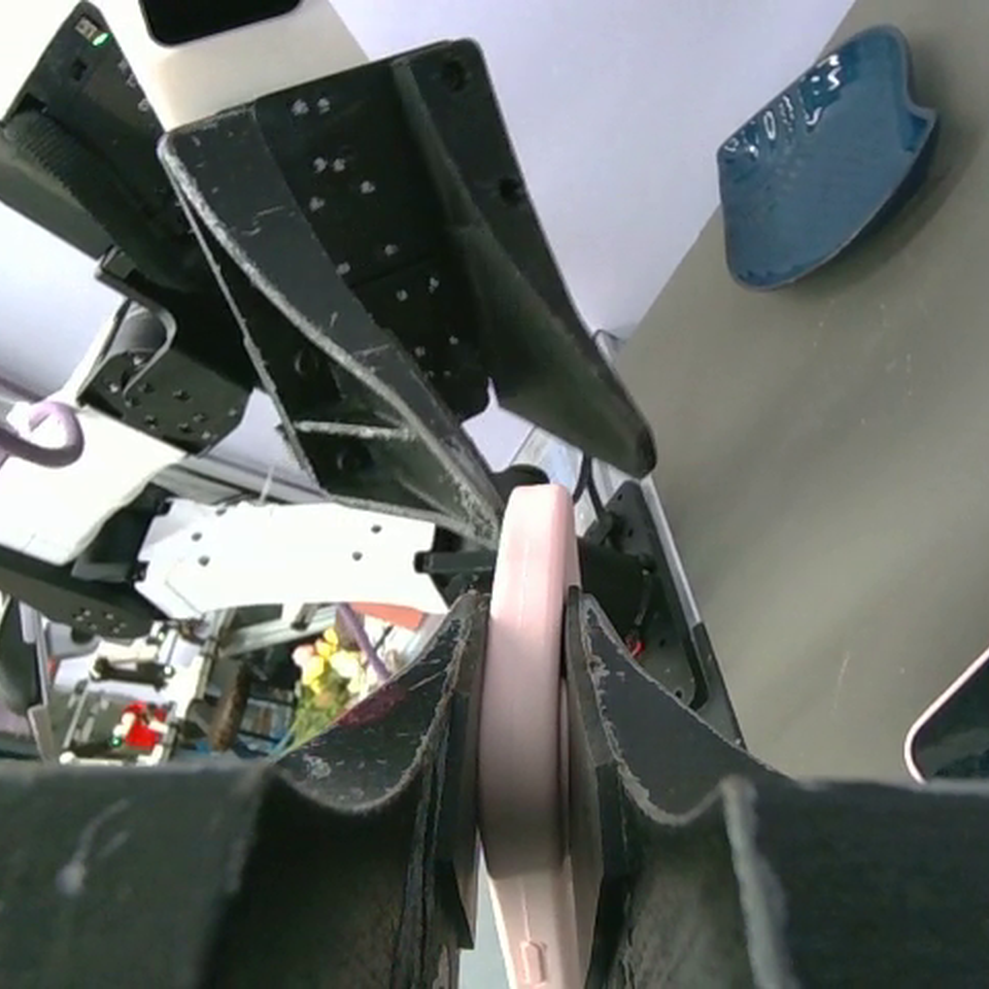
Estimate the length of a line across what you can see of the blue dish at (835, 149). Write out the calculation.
Actual size ≈ 13.9 cm
Opposite edges: (725, 243), (910, 92)
Size in pixels = √((910 − 725)² + (243 − 92)²) = 239 px
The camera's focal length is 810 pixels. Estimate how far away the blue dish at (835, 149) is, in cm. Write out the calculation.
Distance = focal length × actual size ÷ size in pixels = 810 × 13.9 ÷ 239 = 47.1 cm
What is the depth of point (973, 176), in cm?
40.2
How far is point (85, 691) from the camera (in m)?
3.082
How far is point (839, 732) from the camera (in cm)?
36.8
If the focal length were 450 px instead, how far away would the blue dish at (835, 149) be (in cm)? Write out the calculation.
Distance = focal length × actual size ÷ size in pixels = 450 × 13.9 ÷ 239 = 26.2 cm
